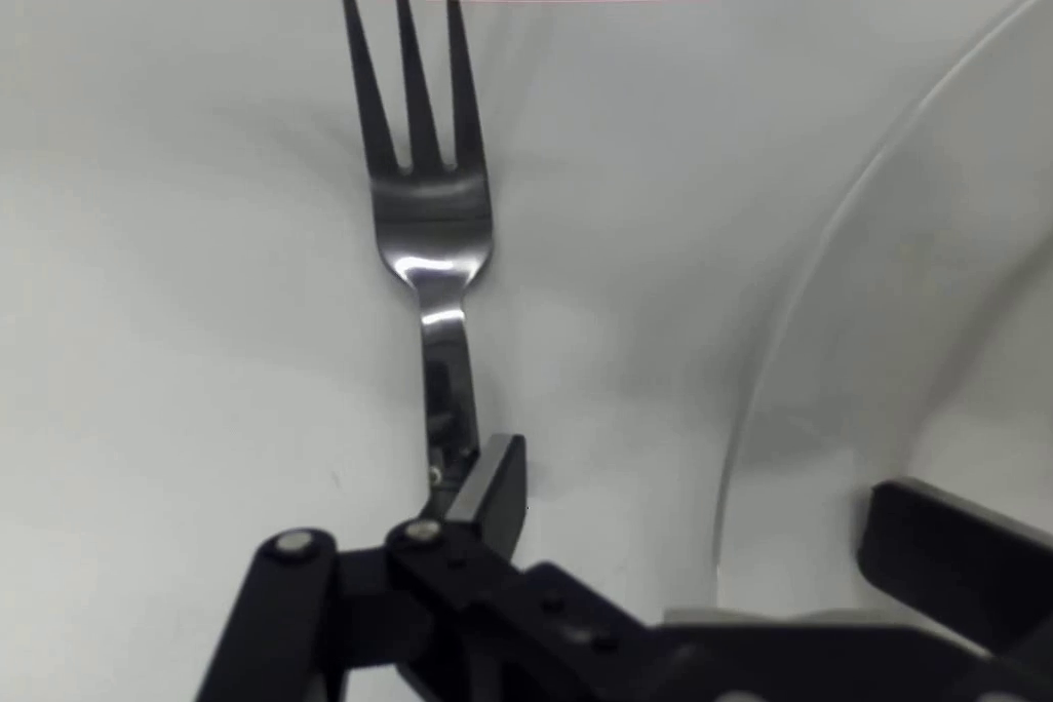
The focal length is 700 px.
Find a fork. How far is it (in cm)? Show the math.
Pixel: (431, 206)
Edge pixels: (382, 260), (491, 245)
Size in the image = √((491 - 382)² + (260 - 245)²) = 110 px
Actual size ≈ 2.4 cm
Distance from the camera = focal length · actual size / size in the image = 700 · 2.4 / 110 = 15.3 cm
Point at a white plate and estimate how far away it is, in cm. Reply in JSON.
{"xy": [988, 365], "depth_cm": 15.9}
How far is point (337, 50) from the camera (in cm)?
14.7
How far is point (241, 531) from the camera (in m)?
0.163
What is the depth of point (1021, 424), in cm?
16.3
